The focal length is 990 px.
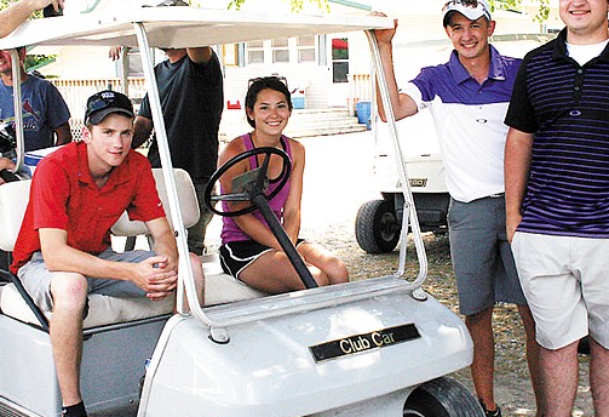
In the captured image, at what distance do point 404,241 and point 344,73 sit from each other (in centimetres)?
1975

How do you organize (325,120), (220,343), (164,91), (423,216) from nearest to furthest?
1. (220,343)
2. (164,91)
3. (423,216)
4. (325,120)

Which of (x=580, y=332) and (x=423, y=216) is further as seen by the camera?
(x=423, y=216)

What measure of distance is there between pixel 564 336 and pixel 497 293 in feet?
1.78

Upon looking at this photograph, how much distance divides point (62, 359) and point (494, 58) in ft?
6.59

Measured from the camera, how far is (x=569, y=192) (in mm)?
3395

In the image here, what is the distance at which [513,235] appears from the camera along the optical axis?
356 cm

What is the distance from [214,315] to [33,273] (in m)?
0.97

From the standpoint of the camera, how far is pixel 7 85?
6197mm

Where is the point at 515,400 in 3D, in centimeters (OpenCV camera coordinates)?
(98, 89, 456)

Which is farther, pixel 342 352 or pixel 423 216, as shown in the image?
pixel 423 216

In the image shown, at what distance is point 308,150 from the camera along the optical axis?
55.9 ft

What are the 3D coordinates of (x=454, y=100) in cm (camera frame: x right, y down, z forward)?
(60, -43, 389)

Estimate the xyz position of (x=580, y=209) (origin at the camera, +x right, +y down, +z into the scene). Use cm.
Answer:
(95, 0, 337)

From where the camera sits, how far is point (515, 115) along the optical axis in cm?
354

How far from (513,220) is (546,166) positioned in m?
0.24

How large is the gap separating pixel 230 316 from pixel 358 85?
63.3ft

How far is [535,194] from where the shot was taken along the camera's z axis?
3.49 meters

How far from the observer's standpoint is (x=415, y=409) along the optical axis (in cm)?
342

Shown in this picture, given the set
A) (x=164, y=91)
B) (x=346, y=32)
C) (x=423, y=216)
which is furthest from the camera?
(x=423, y=216)

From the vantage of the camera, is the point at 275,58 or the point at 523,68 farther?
the point at 275,58

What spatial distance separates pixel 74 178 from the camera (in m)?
3.75

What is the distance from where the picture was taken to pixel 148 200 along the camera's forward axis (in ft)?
12.8
